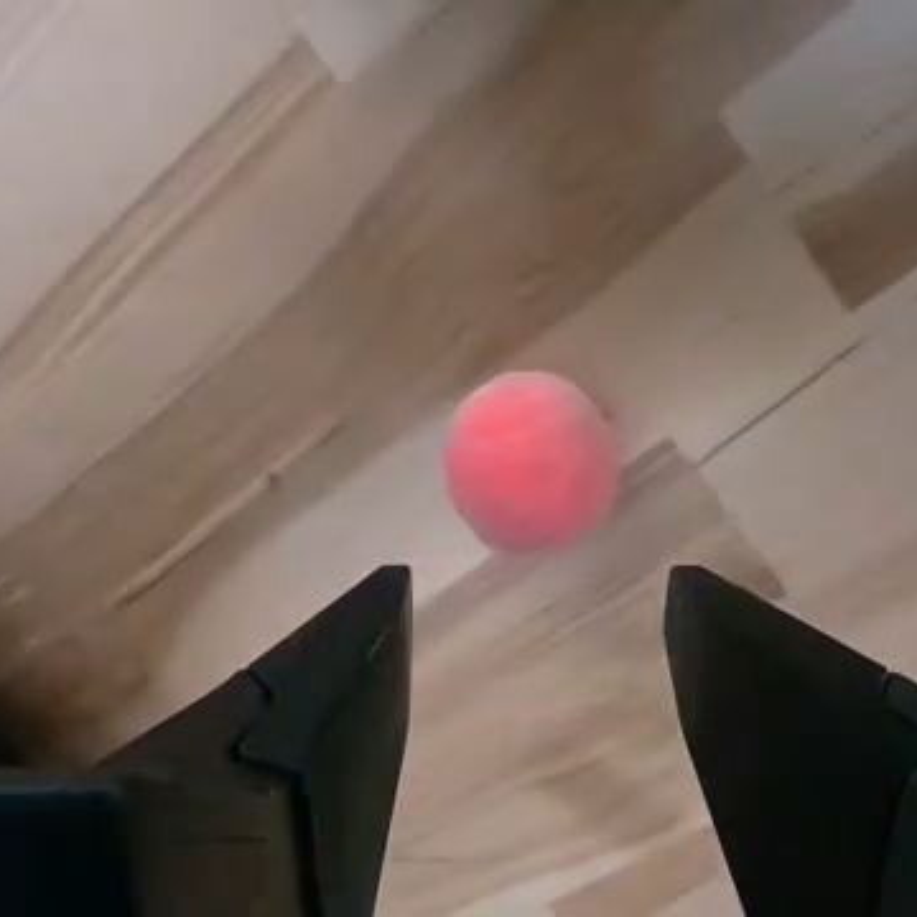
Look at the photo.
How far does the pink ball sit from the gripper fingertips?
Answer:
Roughly 58 millimetres.
